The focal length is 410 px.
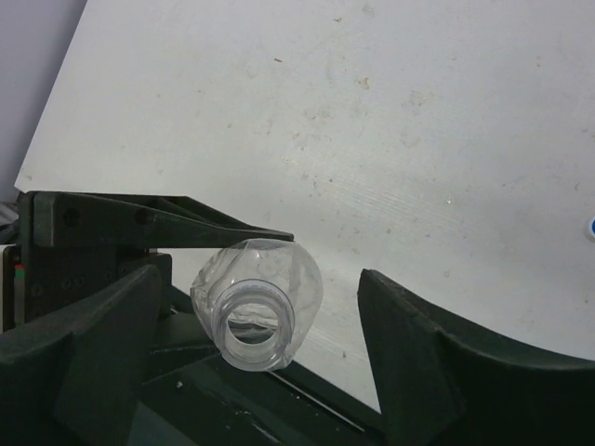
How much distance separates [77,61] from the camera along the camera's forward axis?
2.155 ft

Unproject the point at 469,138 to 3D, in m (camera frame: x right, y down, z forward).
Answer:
(0.193, -0.095, 0.468)

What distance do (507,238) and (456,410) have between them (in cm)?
42.6

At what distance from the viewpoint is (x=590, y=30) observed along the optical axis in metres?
0.443

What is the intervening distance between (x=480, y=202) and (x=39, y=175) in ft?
2.238

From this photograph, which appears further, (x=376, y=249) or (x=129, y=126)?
(x=129, y=126)

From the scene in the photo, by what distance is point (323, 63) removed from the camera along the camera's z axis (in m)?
0.527

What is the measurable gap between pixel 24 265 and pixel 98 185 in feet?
1.698

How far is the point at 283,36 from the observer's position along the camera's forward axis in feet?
1.796

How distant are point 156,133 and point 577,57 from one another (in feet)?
1.745

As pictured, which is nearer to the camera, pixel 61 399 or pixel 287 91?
pixel 61 399

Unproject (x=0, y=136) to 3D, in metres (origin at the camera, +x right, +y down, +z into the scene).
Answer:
(-0.506, -0.149, 0.643)

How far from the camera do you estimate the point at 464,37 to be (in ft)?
1.573

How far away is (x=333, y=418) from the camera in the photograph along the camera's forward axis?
0.484 metres

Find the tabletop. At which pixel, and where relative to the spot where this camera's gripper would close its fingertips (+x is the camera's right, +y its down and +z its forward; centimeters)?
(432, 111), offset (17.2, -14.8, 33.4)

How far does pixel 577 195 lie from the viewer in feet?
1.419

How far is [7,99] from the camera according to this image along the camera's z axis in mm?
630

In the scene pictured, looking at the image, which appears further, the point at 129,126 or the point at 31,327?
the point at 129,126
